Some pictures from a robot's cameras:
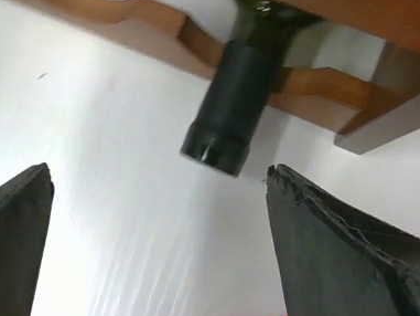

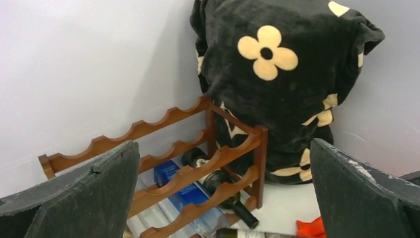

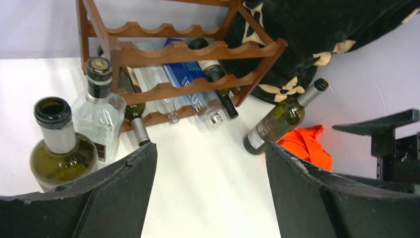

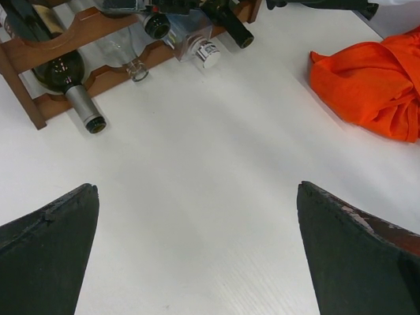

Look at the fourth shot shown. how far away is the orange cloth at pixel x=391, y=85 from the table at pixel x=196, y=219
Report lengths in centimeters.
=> 36.3 centimeters
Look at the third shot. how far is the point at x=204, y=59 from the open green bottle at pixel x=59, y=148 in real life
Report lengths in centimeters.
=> 29.4 centimeters
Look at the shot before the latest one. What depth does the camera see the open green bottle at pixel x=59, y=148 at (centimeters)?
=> 23.2 centimeters
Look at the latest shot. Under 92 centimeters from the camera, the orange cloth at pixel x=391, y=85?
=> yes
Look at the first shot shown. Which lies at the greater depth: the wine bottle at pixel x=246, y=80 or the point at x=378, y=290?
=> the wine bottle at pixel x=246, y=80
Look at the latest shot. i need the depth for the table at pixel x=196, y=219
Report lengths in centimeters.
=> 46.8 centimeters
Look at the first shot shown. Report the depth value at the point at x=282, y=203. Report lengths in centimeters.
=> 13.2 centimeters
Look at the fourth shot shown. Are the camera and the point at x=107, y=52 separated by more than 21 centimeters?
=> yes
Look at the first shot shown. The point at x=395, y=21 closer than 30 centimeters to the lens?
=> yes
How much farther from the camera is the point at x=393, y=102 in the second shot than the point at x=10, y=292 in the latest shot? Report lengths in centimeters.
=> 58.0 centimeters
